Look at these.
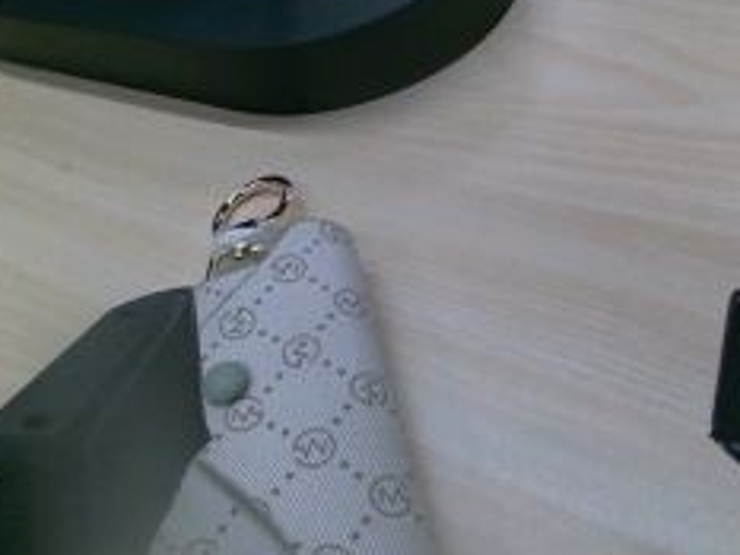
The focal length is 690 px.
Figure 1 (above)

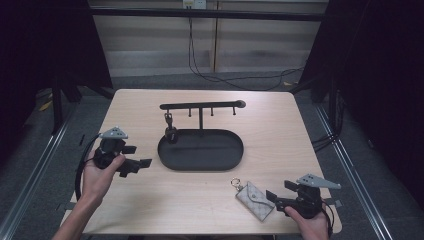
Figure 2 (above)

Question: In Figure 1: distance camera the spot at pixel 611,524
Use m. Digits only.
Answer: 0.142

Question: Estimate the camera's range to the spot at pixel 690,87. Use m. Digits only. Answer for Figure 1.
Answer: 0.207

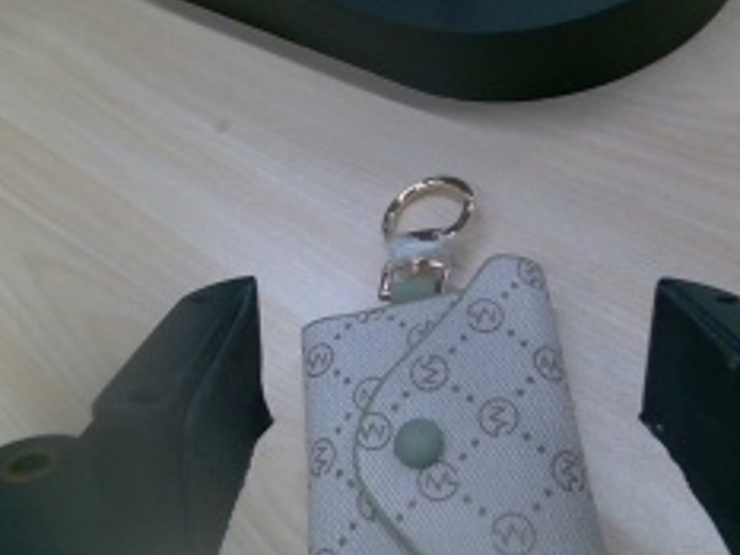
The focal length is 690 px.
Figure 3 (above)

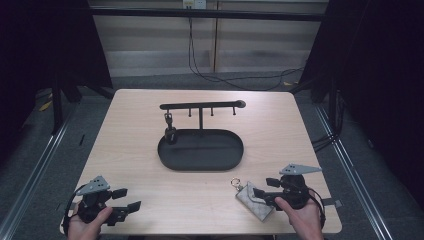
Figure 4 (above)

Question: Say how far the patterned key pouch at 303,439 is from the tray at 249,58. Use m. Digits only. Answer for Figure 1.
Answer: 0.141

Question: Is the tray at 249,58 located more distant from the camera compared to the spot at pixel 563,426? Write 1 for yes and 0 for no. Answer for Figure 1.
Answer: 1

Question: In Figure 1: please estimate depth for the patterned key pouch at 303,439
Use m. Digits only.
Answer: 0.141

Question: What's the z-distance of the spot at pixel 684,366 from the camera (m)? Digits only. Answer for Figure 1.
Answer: 0.157

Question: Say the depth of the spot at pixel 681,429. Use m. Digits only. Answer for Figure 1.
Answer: 0.149

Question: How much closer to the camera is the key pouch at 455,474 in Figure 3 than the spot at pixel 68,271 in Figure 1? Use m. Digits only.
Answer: 0.087

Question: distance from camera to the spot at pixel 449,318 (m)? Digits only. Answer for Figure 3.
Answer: 0.159

